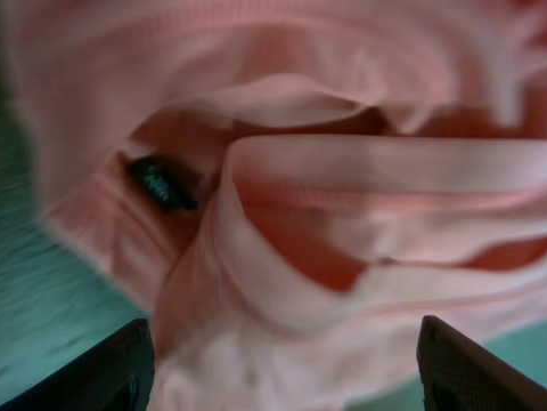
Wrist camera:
**Question:** In gripper-forward terms, how far away is the pink cloth near (409,135) from the tips (centimetres)? Digits only.
**Answer:** 2.9

**Question:** You're looking through the wrist camera. How would you move to aim straight at the pink cloth near (409,135) (centimetres)?
**Answer:** right by 3.4, then up by 4.5

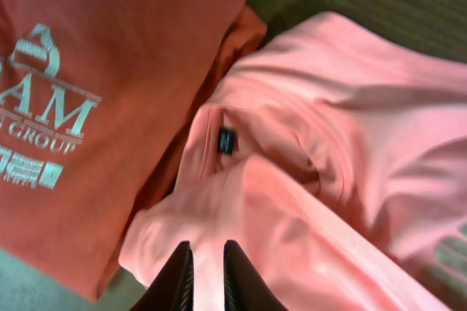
**Question:** In gripper-forward terms, how far away is the pink cloth near (357,111) from the tips (centimetres)? Digits only.
**Answer:** 9.2

**Question:** You're looking through the wrist camera. How would you move to aim straight at the pink cloth near (357,111) (centimetres)?
**Answer:** right by 8.9, then up by 2.3

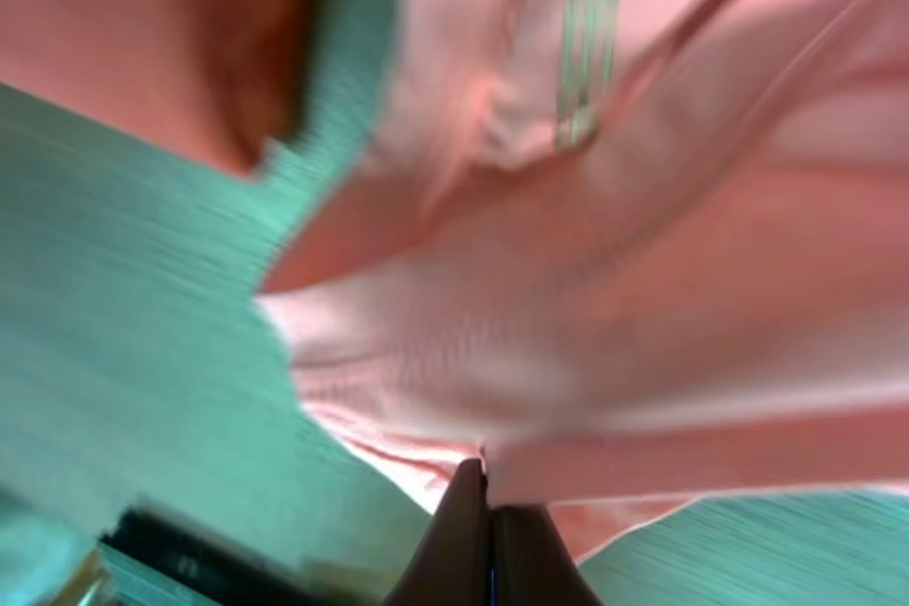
**Question:** In gripper-forward terms, how far away is the pink cloth near (737,300) from the tips (centimetres)? Digits only.
**Answer:** 2.9

**Question:** You're looking through the wrist camera. How would you move to aim straight at the pink cloth near (737,300) (centimetres)?
**Answer:** right by 4.7, then up by 1.9

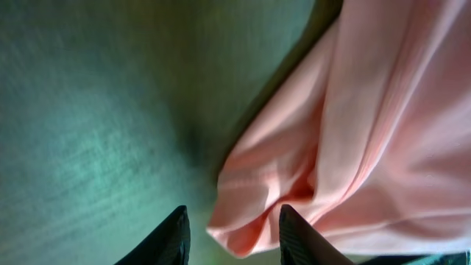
**Question:** In gripper-forward terms, how far away is the pink cloth near (352,150) from the tips (centimetres)? Digits only.
**Answer:** 1.8

**Question:** You're looking through the wrist camera. How would you move to aim straight at the pink cloth near (352,150) (centimetres)?
**Answer:** right by 5.0, then up by 2.1

